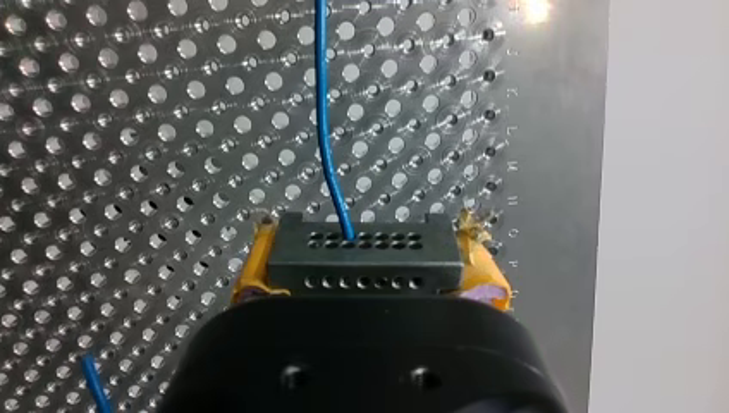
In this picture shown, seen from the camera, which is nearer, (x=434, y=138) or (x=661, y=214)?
(x=434, y=138)

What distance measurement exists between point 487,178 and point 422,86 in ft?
0.208

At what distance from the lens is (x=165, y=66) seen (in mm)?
263

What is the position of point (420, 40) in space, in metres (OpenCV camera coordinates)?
(0.029, -0.087, 0.261)

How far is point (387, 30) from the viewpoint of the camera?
10.21 inches

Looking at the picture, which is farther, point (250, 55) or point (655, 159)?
point (655, 159)

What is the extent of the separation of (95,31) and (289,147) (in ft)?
0.359

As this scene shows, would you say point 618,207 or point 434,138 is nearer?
point 434,138

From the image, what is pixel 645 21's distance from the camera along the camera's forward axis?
0.880 ft

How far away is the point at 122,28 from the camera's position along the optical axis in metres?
0.256

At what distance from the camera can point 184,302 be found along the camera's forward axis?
1.018ft

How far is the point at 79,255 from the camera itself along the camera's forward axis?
11.71 inches

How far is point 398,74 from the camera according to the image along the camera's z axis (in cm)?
26.7

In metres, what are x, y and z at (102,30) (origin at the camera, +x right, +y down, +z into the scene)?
(-0.129, -0.090, 0.256)

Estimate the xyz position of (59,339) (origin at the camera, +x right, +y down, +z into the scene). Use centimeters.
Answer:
(-18.6, 7.8, 31.7)

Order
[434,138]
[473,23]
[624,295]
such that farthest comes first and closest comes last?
[624,295] → [434,138] → [473,23]

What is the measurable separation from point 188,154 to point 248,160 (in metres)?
0.032

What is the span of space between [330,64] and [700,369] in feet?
1.049

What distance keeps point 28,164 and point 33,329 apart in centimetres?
10.6

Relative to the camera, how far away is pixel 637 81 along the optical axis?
0.915 ft

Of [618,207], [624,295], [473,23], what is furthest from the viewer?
[624,295]

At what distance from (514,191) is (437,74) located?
80mm

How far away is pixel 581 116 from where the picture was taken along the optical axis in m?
0.278
